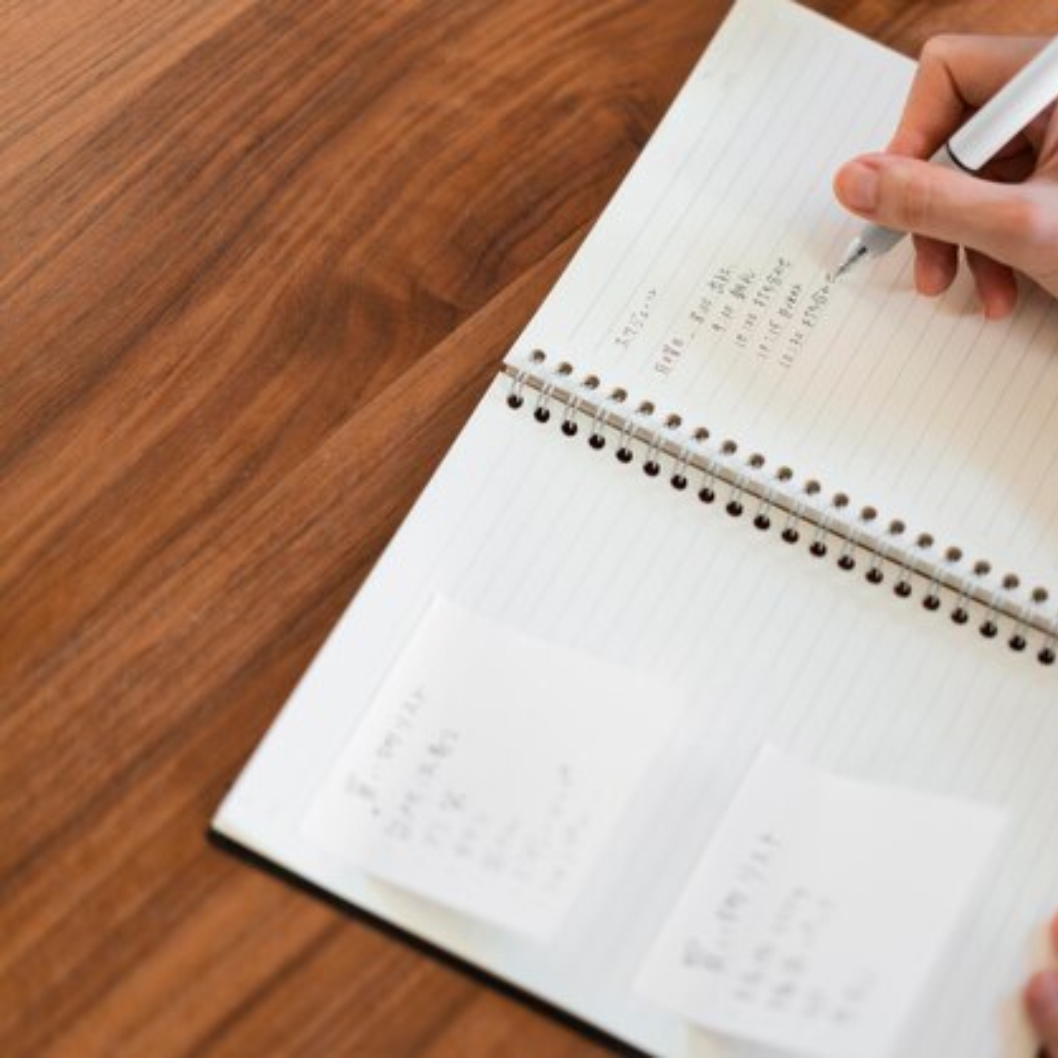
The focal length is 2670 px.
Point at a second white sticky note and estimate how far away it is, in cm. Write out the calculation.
Location: (492, 770)
Opposite edges: (325, 849), (664, 689)
Apparent span = √((664 − 325)² + (849 − 689)²) = 375 px
True span ≈ 9.7 cm
Distance = focal length × true span ÷ apparent span = 2670 × 9.7 ÷ 375 = 69.1 cm
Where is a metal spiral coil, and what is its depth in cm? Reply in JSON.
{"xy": [856, 537], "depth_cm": 71.6}
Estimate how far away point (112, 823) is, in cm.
69.3
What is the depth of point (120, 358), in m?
0.732
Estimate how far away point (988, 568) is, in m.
0.716
